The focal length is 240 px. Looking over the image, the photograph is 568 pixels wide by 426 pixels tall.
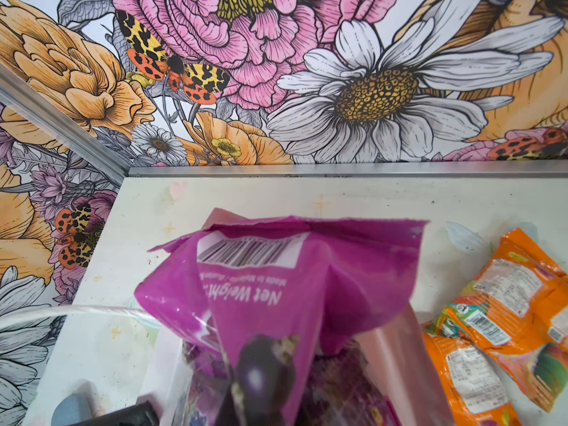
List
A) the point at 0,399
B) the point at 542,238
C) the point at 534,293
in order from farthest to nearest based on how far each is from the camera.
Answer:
the point at 0,399 → the point at 542,238 → the point at 534,293

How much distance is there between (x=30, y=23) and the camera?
1.053 feet

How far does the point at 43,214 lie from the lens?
47.3cm

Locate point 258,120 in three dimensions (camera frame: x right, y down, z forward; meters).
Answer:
(-0.047, -0.150, 0.424)

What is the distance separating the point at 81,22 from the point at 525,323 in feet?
2.096

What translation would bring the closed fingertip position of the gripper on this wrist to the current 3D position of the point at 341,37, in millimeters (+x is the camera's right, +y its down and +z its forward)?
(74, -244, 202)

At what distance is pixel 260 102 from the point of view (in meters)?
0.388

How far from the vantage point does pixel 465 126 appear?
37.9cm

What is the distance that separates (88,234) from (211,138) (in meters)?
0.415

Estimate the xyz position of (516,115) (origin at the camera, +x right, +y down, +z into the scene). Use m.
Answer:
(0.304, -0.120, 0.354)

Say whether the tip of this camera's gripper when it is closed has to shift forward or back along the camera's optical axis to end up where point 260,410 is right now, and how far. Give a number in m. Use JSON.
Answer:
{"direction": "back", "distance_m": 0.038}

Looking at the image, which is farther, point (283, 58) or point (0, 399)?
point (0, 399)

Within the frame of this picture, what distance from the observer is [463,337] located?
0.995 feet

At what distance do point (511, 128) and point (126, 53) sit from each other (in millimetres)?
562

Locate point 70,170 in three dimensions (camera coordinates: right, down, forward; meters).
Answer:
(-0.511, -0.095, 0.525)

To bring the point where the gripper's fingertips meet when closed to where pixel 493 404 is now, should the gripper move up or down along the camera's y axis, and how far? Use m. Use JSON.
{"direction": "down", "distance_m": 0.143}

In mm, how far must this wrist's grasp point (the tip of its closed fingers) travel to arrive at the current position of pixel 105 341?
515

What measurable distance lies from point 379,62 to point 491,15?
0.323 ft

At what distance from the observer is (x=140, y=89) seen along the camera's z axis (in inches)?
15.69

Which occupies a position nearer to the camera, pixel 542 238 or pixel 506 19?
pixel 506 19

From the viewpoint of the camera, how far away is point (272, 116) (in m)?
0.413

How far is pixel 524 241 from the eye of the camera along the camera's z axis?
33.3 centimetres

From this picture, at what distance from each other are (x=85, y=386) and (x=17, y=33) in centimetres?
56.7

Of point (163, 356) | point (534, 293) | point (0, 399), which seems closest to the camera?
point (163, 356)

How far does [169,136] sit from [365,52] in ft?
1.304

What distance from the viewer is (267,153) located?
0.502m

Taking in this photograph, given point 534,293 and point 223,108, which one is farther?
point 223,108
